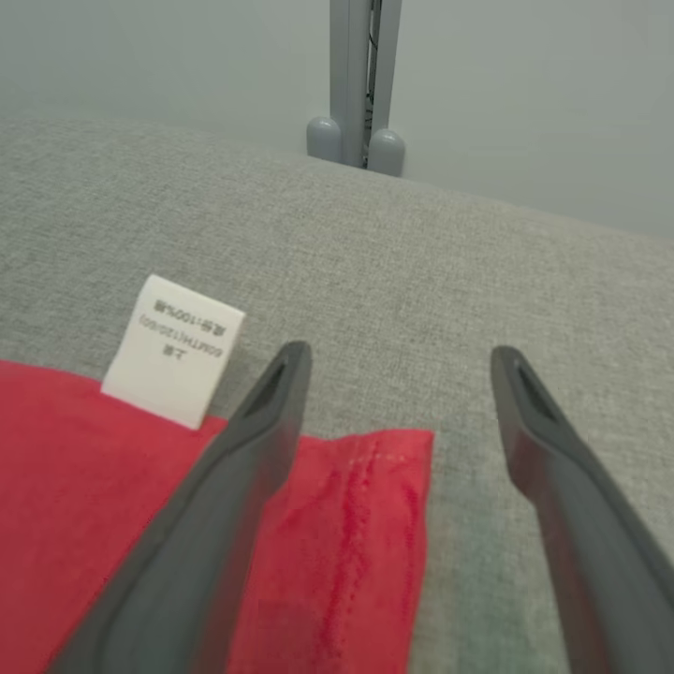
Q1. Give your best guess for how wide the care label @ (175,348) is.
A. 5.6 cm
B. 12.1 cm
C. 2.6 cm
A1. C

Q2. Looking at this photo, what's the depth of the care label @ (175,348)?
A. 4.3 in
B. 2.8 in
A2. A

